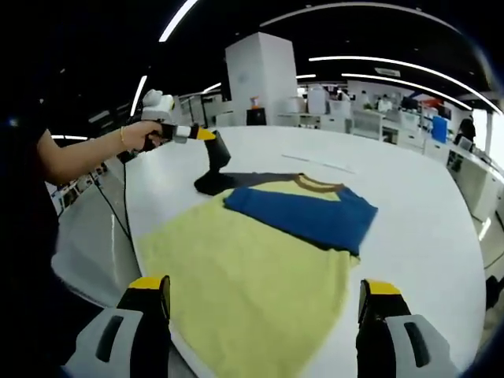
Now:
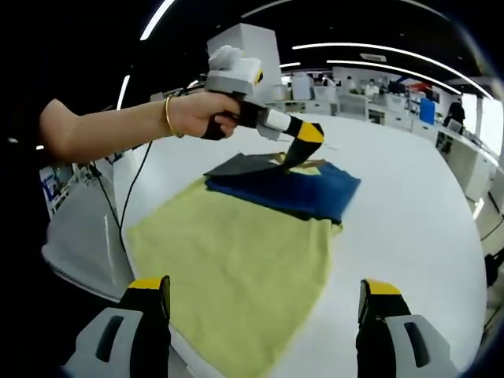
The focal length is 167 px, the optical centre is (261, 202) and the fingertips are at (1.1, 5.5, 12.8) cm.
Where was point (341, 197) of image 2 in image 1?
[359, 227]
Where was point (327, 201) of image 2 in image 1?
[345, 232]
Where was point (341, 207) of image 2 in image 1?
[359, 238]
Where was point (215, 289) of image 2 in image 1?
[231, 310]
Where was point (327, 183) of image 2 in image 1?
[346, 211]
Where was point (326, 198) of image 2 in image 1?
[344, 229]
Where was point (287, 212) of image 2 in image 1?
[305, 240]
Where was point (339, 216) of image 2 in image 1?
[356, 248]
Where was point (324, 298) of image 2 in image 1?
[339, 328]
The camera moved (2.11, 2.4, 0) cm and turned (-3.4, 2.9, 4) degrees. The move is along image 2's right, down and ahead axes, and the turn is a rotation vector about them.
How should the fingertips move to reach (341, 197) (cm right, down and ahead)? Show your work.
In image 1: (359, 227)
Lens distortion: too large to triangulate
Depth ~ 26.5 cm
Right of the camera ~ 13.8 cm
Down from the camera ~ -1.0 cm
Offset = (right, down, depth) - fingertips = (13.8, -1.0, 26.5) - (1.1, 5.5, 12.8) = (12.7, -6.5, 13.7) cm
Between the fingers? no
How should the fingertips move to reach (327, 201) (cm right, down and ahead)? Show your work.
In image 1: (345, 232)
Lens distortion: too large to triangulate
Depth ~ 26.0 cm
Right of the camera ~ 10.8 cm
Down from the camera ~ -0.2 cm
Offset = (right, down, depth) - fingertips = (10.8, -0.2, 26.0) - (1.1, 5.5, 12.8) = (9.7, -5.7, 13.2) cm
Between the fingers? no
